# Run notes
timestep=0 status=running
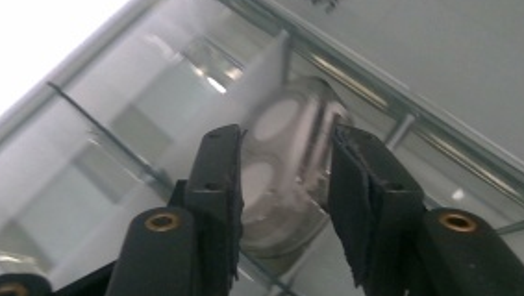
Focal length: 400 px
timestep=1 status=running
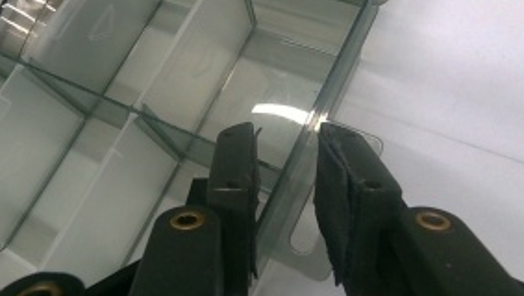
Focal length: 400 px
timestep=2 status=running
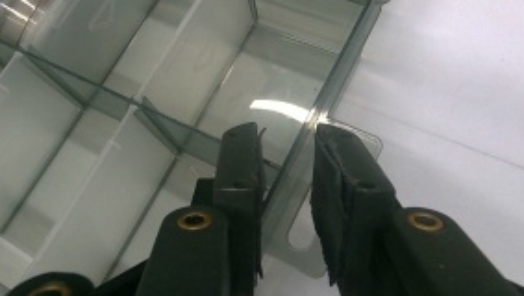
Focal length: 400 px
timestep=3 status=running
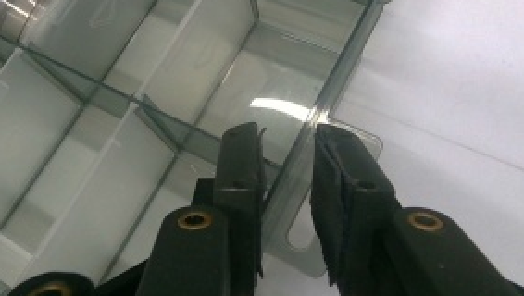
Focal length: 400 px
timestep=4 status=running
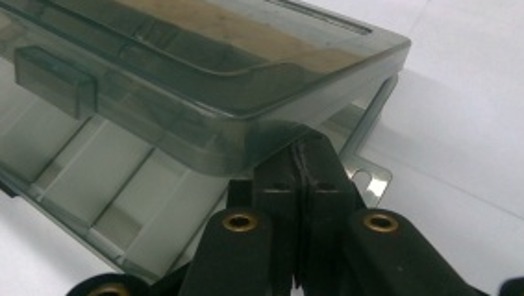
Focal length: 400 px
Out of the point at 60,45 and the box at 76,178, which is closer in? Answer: the point at 60,45
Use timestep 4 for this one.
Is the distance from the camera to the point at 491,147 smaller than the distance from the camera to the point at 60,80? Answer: no
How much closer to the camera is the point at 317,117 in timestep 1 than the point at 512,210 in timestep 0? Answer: 5.4 cm
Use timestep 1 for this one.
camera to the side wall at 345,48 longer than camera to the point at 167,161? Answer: no
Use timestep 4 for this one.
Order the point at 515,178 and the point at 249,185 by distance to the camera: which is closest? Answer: the point at 249,185
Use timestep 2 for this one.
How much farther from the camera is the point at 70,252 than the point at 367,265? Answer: roughly 3.9 cm
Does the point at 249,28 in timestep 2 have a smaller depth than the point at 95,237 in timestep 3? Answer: no
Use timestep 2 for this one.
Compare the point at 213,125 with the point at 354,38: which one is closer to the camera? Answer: the point at 354,38
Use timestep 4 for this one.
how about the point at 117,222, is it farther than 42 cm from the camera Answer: no
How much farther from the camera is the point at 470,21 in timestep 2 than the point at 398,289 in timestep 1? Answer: 8.8 cm
